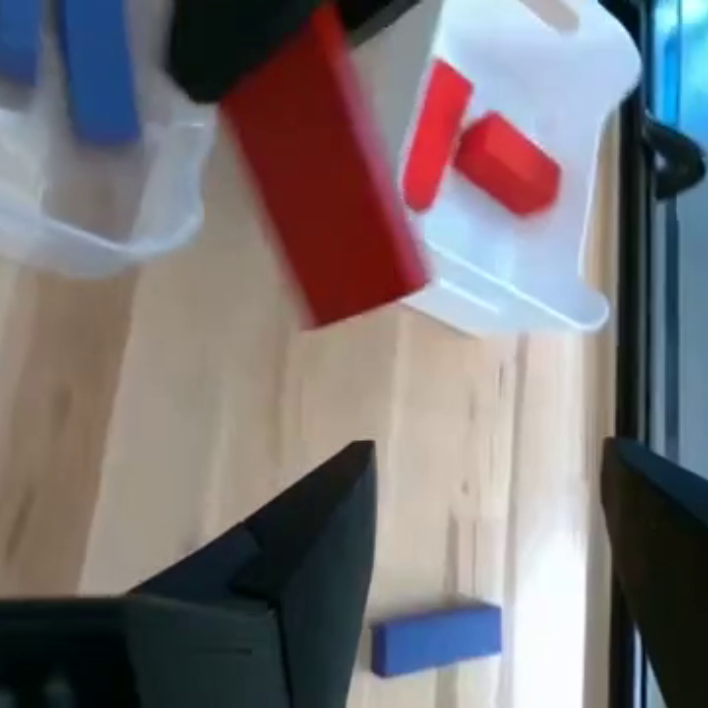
Query: To move the red bar block at (x=506, y=164) farther from the frame's centre, would a left or right pan of the camera help?
Result: left
Query: If the image is split into two equal columns numbered 0 and 1 from the left, which holds the red bar block at (x=506, y=164), column 0 or column 1?
Result: column 1
